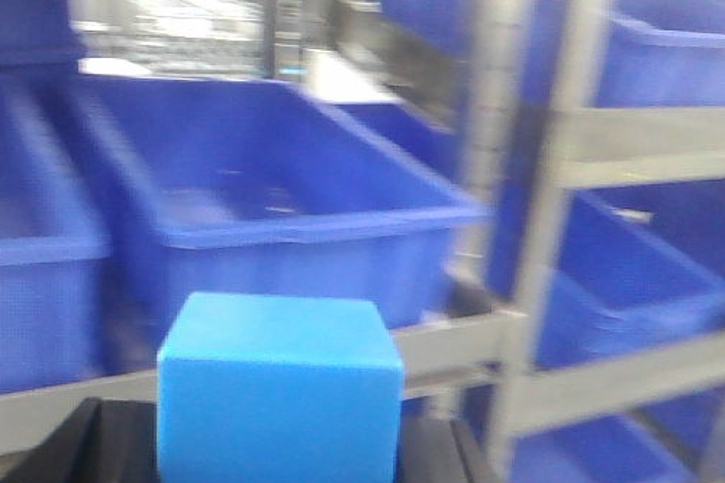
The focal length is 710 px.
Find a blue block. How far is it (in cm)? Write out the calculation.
Position in the image: (280, 389)
Opposite edges: (158, 428), (397, 439)
Apparent size = √((397 − 158)² + (439 − 428)²) = 239 px
Real size ≈ 3.4 cm
Distance from the camera = focal length × real size ÷ apparent size = 710 × 3.4 ÷ 239 = 10.1 cm
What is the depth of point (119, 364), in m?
0.70
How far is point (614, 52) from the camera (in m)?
0.93
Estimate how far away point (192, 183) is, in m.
1.05
